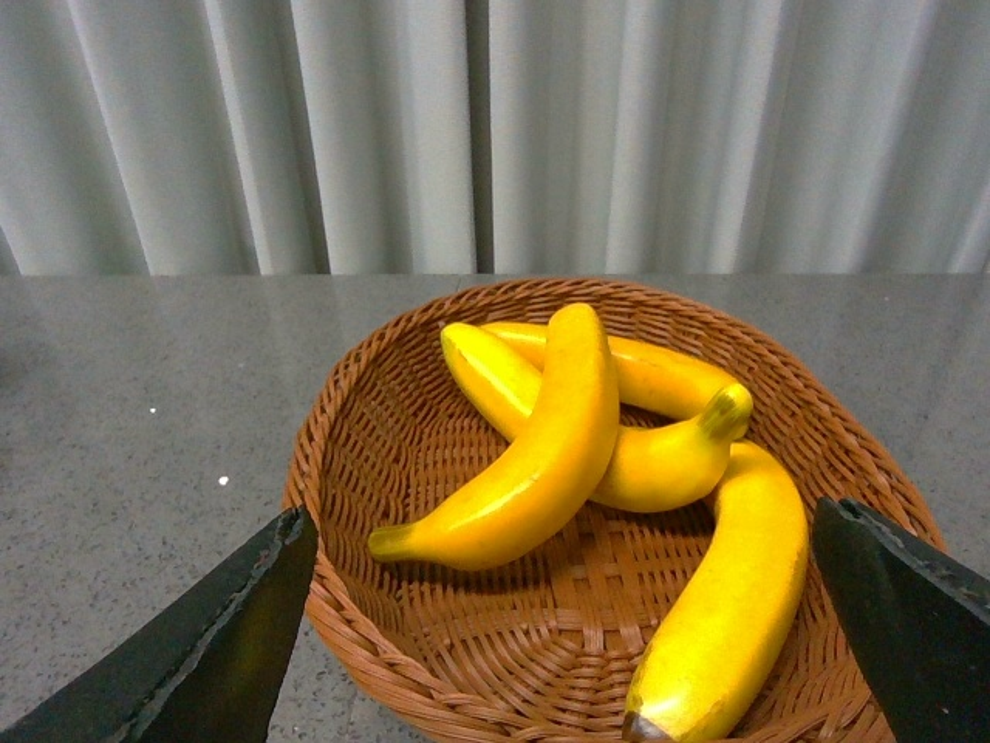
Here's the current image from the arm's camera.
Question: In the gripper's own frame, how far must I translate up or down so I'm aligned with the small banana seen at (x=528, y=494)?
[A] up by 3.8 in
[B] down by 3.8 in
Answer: B

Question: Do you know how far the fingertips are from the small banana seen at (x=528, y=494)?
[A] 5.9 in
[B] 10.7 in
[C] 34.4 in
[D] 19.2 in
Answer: A

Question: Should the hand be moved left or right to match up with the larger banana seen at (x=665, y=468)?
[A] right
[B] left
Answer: A

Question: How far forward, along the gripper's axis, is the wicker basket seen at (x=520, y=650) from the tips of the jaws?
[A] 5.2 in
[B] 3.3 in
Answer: B

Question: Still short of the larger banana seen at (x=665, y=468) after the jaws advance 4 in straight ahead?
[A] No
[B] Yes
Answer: B

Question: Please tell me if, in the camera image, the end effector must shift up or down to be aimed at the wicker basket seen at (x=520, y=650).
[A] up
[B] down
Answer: B

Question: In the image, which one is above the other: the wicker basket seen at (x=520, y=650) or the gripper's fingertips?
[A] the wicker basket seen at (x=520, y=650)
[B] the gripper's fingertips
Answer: B

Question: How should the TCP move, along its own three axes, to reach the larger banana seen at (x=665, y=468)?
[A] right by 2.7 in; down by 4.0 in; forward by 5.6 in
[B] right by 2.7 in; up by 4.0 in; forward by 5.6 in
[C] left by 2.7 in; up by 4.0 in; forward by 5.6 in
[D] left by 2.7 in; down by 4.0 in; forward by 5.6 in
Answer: A

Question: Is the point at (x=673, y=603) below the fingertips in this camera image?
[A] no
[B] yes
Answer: B

